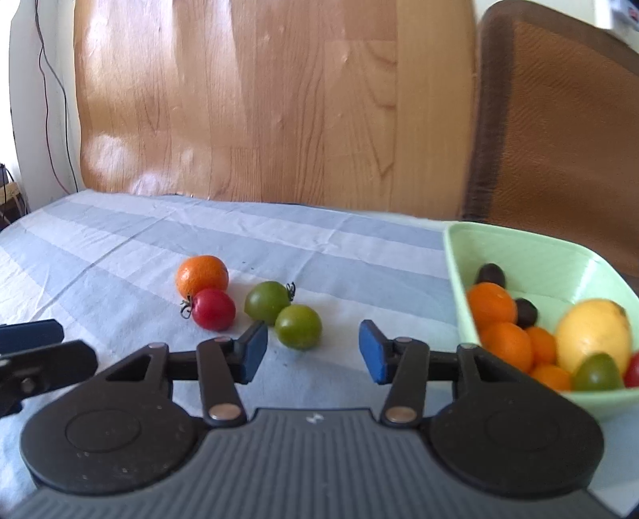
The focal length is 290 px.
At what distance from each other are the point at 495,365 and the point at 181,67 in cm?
50.1

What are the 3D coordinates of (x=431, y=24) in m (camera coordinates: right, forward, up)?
(0.134, 0.237, 0.258)

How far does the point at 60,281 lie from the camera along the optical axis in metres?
0.23

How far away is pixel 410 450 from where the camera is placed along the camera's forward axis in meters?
0.04

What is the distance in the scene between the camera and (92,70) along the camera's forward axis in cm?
40.3

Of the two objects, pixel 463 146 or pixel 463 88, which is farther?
pixel 463 146

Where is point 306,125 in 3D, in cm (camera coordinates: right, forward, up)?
(-0.7, 35.6, 16.6)

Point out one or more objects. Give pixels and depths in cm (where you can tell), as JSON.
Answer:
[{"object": "wood-pattern sheet", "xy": [240, 100], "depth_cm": 36.0}, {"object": "red tomato", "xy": [214, 310], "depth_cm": 17.8}, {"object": "striped tablecloth", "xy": [120, 240], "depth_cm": 30.2}, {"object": "pale green bowl", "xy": [539, 256], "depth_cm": 20.5}, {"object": "brown woven mat", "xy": [559, 120]}]

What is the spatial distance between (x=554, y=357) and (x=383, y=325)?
4.66 inches

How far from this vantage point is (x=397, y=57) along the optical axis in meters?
0.27

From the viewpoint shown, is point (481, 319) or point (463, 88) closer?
point (481, 319)

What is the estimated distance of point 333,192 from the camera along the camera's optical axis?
1.283 ft

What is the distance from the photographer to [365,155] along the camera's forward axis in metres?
0.35

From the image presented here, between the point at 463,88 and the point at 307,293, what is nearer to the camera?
the point at 307,293

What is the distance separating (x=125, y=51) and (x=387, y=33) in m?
0.45

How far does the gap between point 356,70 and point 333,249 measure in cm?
21.3

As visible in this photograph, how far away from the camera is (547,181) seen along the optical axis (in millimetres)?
263

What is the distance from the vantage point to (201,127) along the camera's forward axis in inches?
15.86
